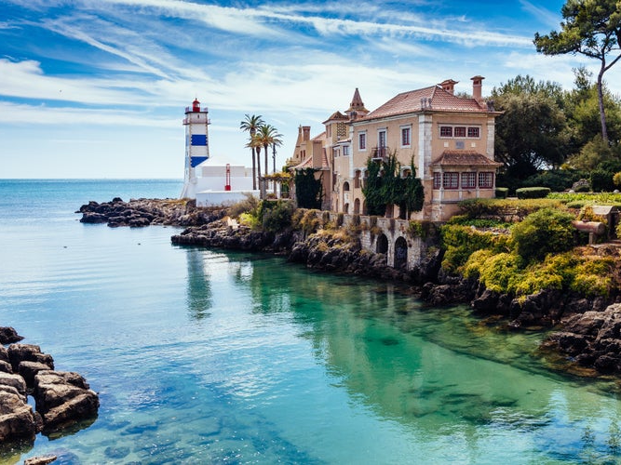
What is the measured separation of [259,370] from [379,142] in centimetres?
3110

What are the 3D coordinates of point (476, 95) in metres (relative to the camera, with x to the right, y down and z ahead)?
(14.78, -12.25, 51.27)

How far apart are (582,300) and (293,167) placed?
45024 mm

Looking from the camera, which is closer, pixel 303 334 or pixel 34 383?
pixel 34 383

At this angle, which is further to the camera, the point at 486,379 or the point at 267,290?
the point at 267,290

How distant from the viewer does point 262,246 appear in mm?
69355

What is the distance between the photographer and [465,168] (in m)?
48.4

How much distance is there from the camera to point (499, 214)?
4433 centimetres

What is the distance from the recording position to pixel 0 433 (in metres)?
21.0

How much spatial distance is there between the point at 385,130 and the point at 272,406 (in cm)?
3424

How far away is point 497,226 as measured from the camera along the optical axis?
42.5 m

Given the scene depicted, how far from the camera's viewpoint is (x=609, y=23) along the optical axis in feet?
168

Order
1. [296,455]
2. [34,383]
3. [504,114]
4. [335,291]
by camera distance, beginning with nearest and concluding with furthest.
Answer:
[296,455] < [34,383] < [335,291] < [504,114]

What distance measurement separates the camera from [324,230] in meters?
59.6

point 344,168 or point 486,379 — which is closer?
point 486,379

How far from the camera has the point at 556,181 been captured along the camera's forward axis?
53.8 meters

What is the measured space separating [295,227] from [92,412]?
1723 inches

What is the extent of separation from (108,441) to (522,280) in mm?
25744

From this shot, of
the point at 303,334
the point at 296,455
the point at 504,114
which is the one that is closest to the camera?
the point at 296,455

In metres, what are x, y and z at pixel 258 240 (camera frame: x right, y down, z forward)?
(-6.35, 0.96, 69.60)

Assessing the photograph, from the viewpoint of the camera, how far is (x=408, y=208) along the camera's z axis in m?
49.9

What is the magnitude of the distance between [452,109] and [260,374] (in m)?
30.6

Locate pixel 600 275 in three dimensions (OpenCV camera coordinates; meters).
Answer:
(16.65, 2.49, 33.17)
